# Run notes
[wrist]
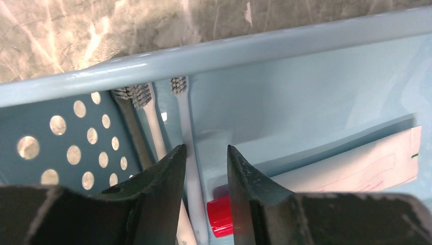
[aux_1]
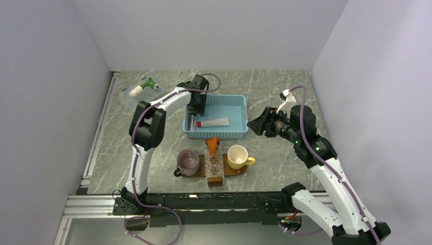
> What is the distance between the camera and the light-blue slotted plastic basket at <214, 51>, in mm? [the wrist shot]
Roughly 56 mm
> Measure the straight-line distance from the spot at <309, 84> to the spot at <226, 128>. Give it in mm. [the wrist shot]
Roughly 60 mm
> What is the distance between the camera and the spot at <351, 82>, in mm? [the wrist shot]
Roughly 141 mm
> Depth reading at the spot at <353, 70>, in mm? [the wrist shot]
Roughly 137 mm
